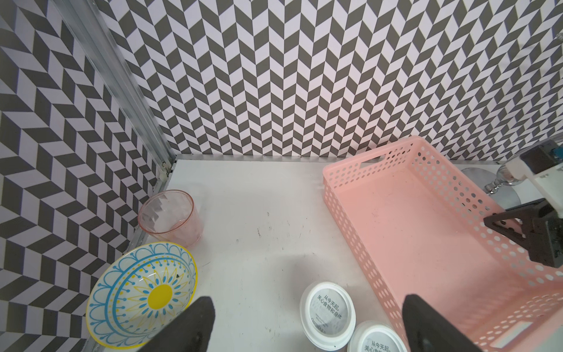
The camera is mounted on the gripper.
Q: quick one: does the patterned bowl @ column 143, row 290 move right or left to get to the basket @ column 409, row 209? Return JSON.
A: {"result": "right"}
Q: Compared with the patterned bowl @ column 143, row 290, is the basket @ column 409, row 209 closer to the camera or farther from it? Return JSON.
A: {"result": "farther"}
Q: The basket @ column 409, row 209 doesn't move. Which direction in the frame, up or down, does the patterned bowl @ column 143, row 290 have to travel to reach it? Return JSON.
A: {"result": "up"}
